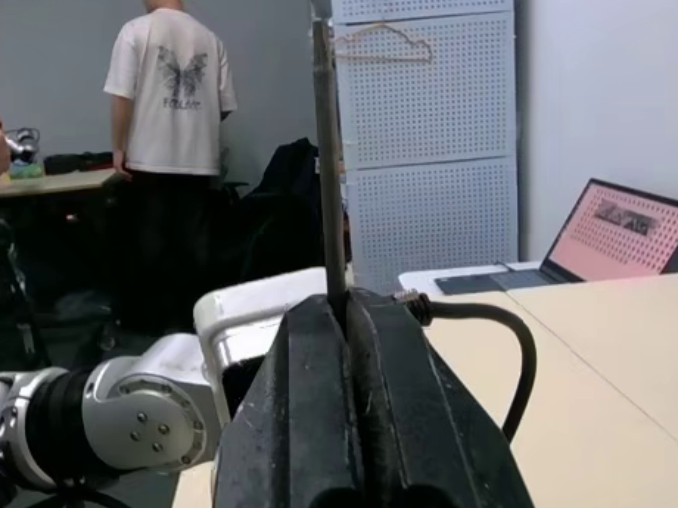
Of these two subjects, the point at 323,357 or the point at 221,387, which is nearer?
the point at 323,357

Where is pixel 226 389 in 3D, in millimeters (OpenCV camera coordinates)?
(-34, 41, 170)

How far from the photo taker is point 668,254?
0.96 m

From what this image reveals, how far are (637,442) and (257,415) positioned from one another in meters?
0.48

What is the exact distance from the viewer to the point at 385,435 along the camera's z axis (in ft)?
0.21

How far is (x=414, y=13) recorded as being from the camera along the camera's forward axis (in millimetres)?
1359

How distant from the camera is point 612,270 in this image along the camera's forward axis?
106.9 cm

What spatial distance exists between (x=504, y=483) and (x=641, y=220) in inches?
42.93

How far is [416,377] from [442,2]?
143.3 centimetres

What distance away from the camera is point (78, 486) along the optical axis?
0.29 meters

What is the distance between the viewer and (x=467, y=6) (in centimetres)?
136.5

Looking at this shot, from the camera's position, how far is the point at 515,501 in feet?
0.20

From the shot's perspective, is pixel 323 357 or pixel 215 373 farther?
pixel 215 373

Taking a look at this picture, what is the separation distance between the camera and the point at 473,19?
1.38 meters

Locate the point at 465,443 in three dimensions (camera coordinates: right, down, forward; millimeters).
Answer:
(13, 21, 64)

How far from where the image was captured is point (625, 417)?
499mm

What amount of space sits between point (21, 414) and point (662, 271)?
964 millimetres

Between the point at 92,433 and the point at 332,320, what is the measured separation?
0.747ft

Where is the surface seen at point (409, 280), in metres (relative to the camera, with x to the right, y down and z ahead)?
(0.150, 0.060, 1.289)

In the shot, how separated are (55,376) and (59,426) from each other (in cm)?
2.5
